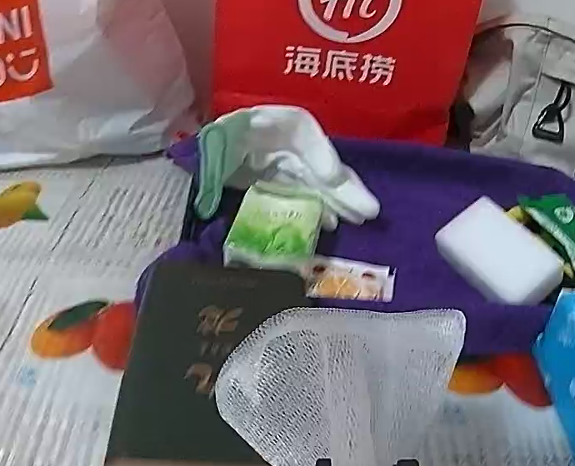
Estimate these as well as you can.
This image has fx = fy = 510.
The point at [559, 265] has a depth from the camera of 30.2cm.
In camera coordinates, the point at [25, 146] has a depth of 41.5cm.
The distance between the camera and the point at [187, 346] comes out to 20.8cm.
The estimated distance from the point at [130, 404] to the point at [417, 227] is 28.0cm.
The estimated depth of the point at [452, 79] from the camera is 44.5cm.
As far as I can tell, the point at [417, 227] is 39.9cm from the camera.
